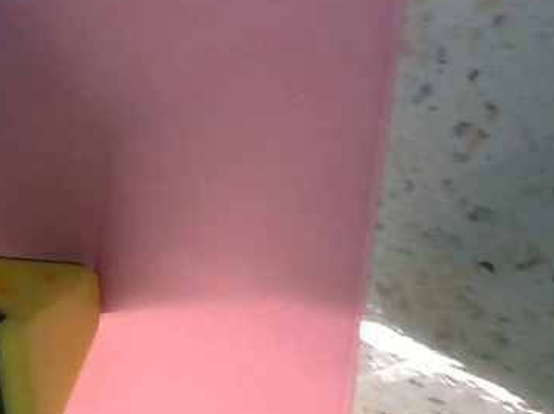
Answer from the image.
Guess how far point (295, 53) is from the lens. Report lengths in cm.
10.4 cm
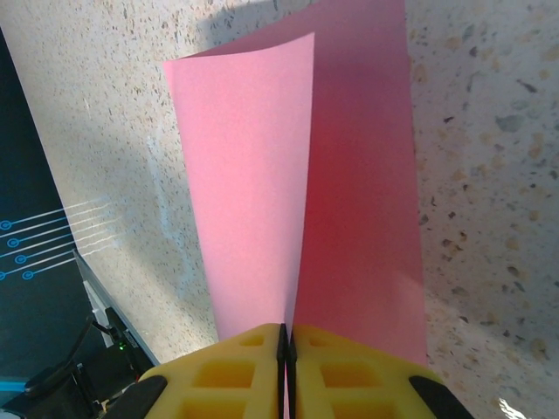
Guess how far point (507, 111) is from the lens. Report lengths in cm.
6.7 cm
